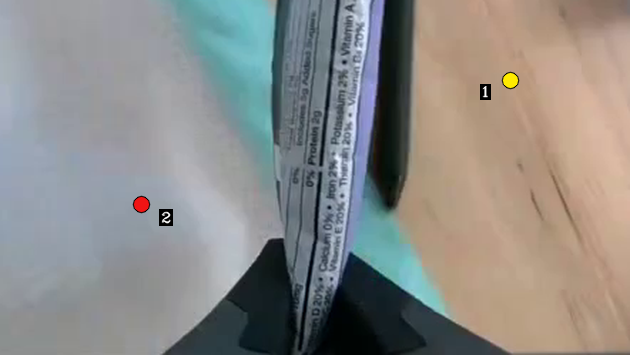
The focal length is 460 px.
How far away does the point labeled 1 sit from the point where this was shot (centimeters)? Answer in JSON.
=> {"result_cm": 15.5}
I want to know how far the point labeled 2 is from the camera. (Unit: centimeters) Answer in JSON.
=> {"result_cm": 14.4}
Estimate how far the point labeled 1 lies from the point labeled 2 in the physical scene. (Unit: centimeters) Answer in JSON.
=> {"result_cm": 12.5}
